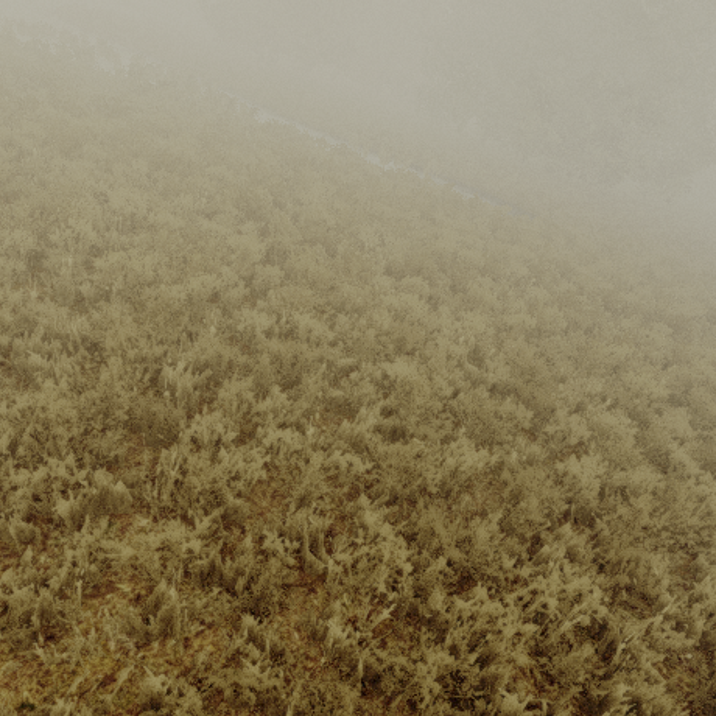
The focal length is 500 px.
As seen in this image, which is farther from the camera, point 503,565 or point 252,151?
point 252,151

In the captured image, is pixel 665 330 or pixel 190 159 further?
pixel 190 159

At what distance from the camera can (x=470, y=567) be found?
4207 millimetres

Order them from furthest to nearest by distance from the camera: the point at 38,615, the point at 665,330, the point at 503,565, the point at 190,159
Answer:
the point at 190,159 > the point at 665,330 > the point at 503,565 > the point at 38,615

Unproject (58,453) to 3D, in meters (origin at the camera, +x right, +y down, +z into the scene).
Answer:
(-2.36, 0.76, 3.99)

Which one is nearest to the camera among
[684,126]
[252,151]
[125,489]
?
[125,489]

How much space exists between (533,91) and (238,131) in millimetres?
20864

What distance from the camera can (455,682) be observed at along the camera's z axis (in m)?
3.11

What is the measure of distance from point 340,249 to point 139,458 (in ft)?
20.3

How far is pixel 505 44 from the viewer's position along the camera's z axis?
3443cm

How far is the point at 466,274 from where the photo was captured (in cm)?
1026

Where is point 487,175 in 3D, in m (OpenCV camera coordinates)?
(6.73, -9.39, 25.67)

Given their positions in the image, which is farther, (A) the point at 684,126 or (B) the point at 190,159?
(A) the point at 684,126

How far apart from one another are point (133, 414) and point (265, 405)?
116cm

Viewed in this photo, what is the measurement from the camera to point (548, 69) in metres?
31.5

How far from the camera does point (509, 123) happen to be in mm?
34169

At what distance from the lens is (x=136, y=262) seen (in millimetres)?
6125

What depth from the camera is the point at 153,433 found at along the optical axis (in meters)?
4.45

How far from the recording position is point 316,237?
31.0 feet

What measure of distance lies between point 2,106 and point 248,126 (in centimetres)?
846
